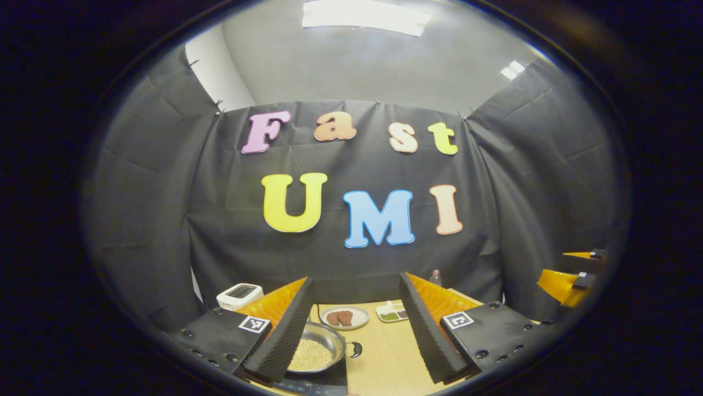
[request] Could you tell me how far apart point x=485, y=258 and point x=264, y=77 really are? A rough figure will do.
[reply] 134 inches
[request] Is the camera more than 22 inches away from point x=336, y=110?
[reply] Yes
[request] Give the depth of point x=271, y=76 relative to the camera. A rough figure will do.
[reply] 70 inches
